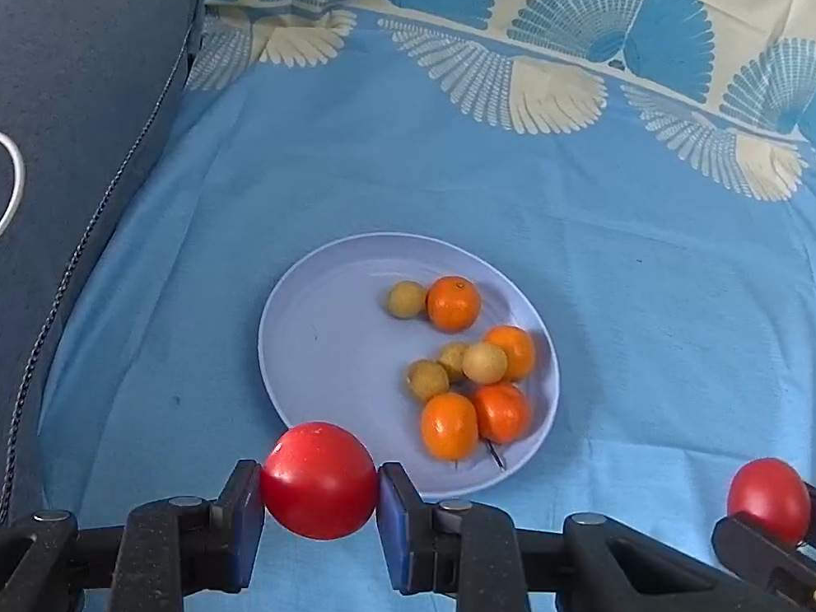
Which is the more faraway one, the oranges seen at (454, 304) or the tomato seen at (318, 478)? oranges
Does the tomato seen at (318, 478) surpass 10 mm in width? Yep
